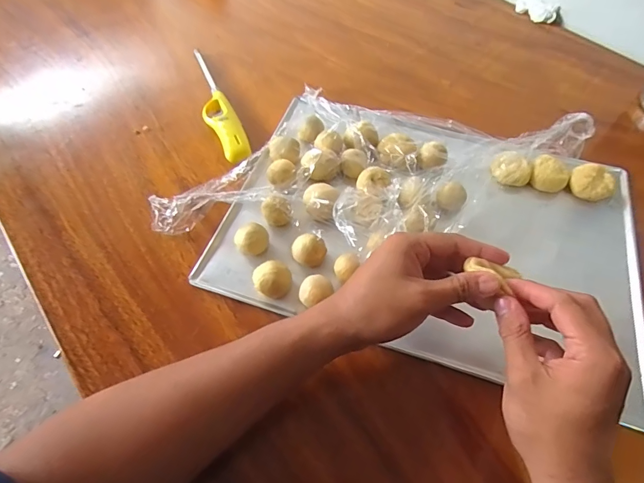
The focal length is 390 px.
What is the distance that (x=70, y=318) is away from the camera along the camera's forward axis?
38.8 centimetres

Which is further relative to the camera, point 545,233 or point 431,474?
point 545,233

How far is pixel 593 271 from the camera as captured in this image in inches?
17.03

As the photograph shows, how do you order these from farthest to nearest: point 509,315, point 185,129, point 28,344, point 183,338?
point 28,344 → point 185,129 → point 183,338 → point 509,315

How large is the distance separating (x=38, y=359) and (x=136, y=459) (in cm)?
116.8

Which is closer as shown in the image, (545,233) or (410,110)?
(545,233)

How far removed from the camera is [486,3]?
76.3 centimetres

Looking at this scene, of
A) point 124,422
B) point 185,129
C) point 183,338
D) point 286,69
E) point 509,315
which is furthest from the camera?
point 286,69

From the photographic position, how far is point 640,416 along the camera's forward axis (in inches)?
13.57

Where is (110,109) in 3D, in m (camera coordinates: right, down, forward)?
(-0.305, -0.190, 0.561)

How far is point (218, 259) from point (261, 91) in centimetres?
29.3

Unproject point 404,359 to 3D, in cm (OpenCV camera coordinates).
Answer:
(7.9, 11.3, 37.2)

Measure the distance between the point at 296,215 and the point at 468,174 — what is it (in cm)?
20.5

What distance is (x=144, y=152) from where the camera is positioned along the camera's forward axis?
0.512 meters

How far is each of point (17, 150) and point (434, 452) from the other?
0.601m

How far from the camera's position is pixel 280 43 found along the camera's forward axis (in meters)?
0.683

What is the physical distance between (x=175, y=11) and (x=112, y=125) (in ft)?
1.199

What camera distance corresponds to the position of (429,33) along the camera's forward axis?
0.698 meters

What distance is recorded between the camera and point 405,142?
495 mm

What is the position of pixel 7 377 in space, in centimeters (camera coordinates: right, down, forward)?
(-90.9, 39.3, 112.3)

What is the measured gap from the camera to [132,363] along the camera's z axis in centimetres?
36.9

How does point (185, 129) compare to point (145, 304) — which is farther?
point (185, 129)

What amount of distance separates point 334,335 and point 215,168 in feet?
1.044
